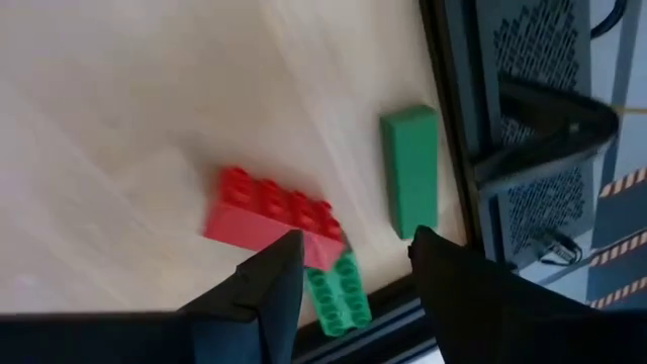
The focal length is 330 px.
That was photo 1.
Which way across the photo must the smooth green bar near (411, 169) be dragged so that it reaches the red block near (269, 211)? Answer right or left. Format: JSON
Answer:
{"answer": "left"}
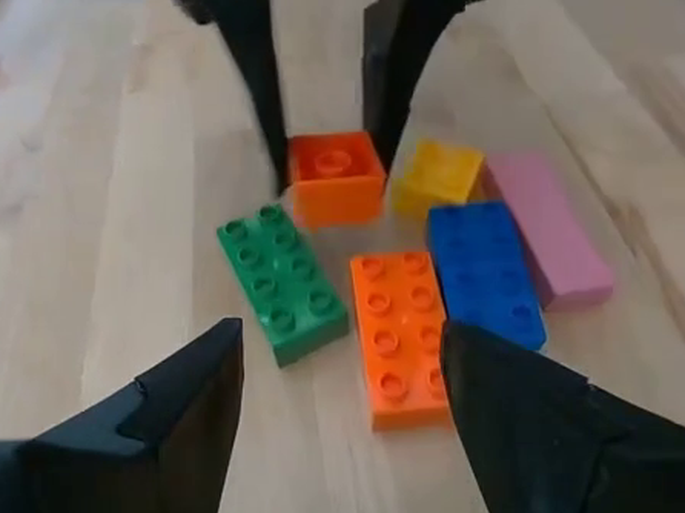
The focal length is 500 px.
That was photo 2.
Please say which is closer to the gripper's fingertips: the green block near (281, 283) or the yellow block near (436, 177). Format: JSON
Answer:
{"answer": "green block"}
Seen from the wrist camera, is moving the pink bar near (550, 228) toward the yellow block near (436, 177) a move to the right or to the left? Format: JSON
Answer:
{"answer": "left"}
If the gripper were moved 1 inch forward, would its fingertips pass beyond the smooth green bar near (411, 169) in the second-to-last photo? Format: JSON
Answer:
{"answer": false}
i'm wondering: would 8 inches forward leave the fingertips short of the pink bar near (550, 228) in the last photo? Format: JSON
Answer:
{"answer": false}
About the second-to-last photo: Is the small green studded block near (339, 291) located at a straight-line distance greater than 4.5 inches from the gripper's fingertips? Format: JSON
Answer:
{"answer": false}
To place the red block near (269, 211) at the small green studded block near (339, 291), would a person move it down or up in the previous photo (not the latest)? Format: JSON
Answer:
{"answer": "down"}
